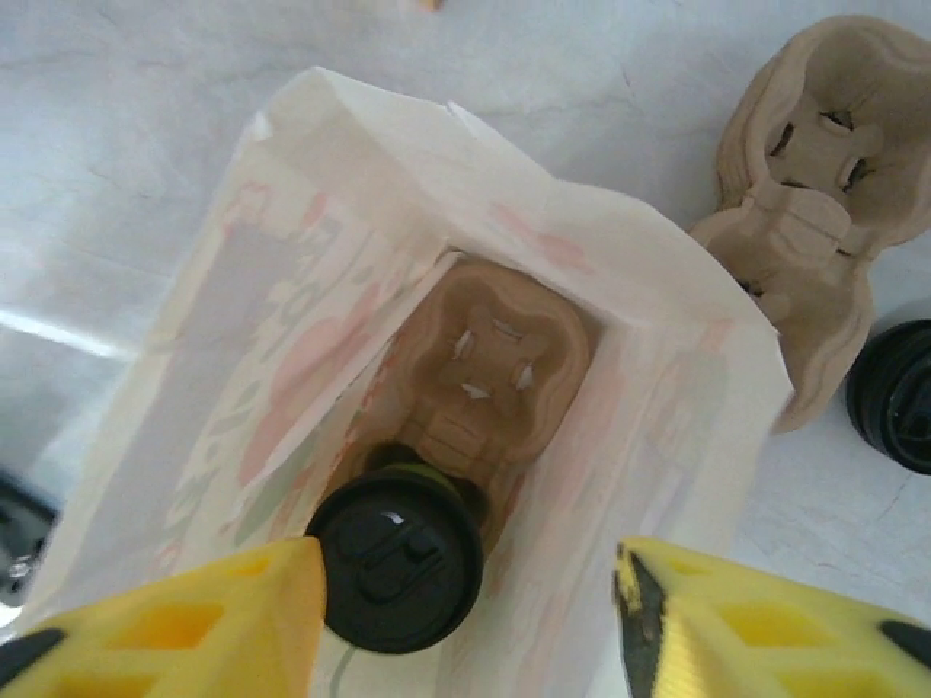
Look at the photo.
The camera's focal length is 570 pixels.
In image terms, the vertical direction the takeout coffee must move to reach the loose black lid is up.
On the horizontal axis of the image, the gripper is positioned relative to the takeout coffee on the right.
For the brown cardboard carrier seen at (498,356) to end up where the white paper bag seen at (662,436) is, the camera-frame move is 2.8cm to the right, 1.9cm down and 23.0cm back.
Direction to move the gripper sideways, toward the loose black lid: right.
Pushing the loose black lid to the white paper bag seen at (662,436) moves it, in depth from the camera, closer
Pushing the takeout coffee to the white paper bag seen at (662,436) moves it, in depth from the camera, closer
